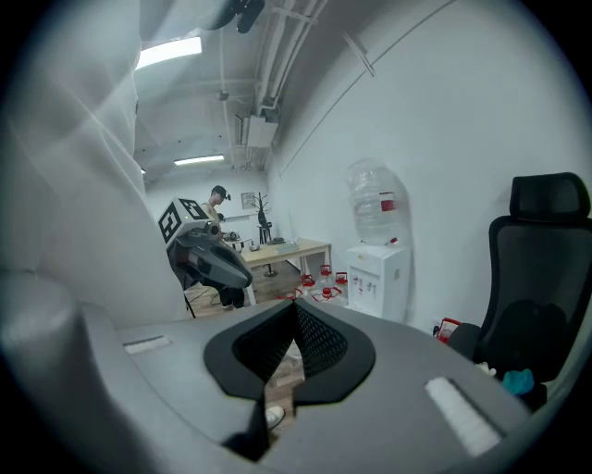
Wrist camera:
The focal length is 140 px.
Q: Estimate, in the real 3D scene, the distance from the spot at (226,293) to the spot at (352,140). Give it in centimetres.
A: approx 235.1 cm
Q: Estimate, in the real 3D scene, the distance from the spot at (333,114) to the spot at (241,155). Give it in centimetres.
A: approx 365.6 cm
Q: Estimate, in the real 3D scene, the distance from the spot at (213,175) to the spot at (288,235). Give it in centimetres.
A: approx 370.5 cm
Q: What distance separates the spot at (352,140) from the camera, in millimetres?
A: The camera is 986 mm from the spot at (352,140).
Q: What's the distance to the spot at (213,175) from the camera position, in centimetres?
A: Looks like 432.5 cm.
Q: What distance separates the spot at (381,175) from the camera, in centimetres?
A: That's 64.8 cm.
